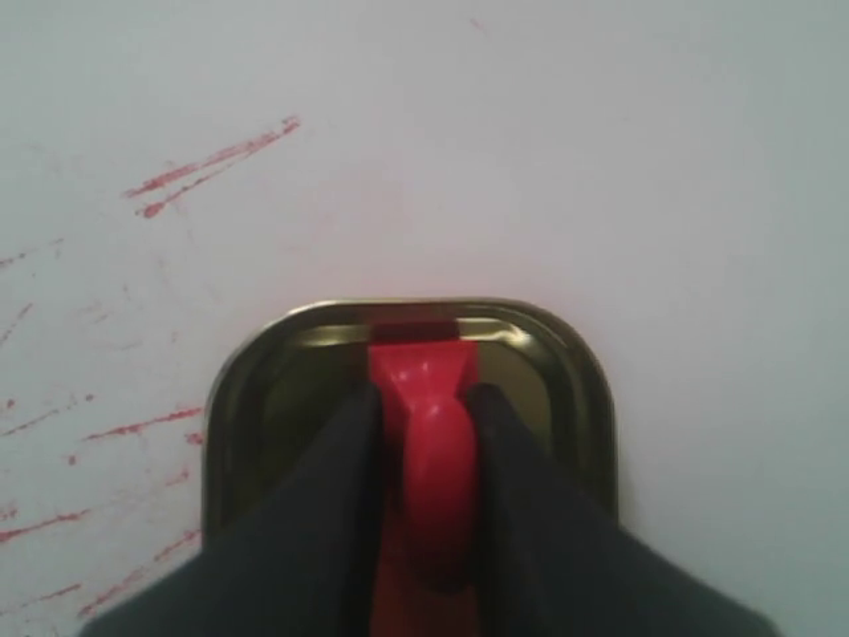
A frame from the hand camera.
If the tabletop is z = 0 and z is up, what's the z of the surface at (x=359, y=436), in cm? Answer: About 4.7 cm
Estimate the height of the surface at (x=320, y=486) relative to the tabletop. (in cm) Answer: About 6.0 cm
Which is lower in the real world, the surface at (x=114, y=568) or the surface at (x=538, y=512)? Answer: The surface at (x=114, y=568)
